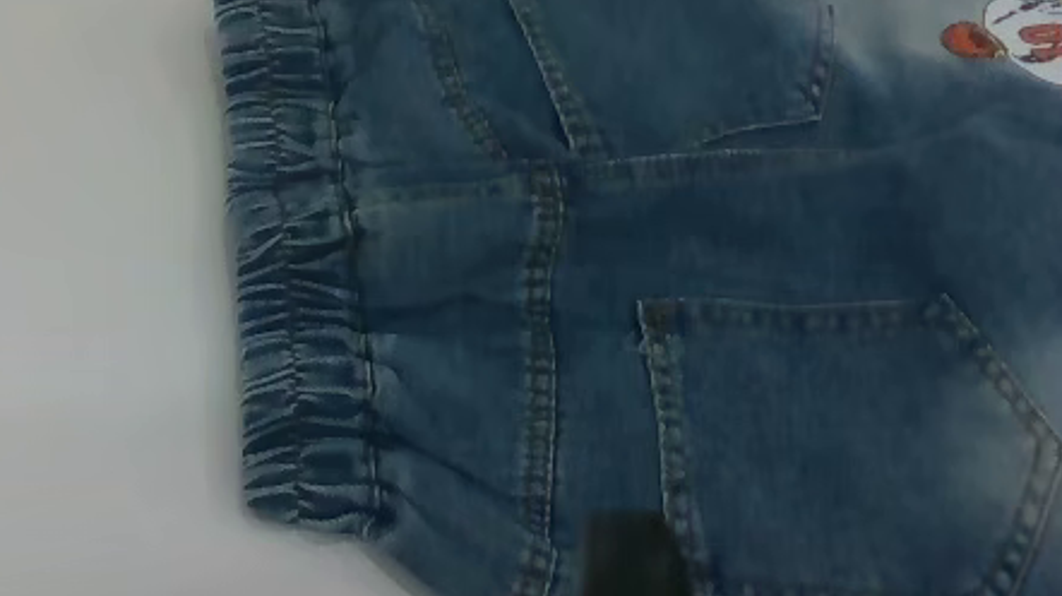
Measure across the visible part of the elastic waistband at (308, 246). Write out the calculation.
True span: about 4.2 cm
Edges: (235, 251), (355, 243)
Span in pixels = sqrt((355 - 235)^2 + (251 - 243)^2) = 120 px
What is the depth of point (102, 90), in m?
0.577
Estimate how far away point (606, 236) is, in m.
0.530
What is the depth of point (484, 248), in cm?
51.8
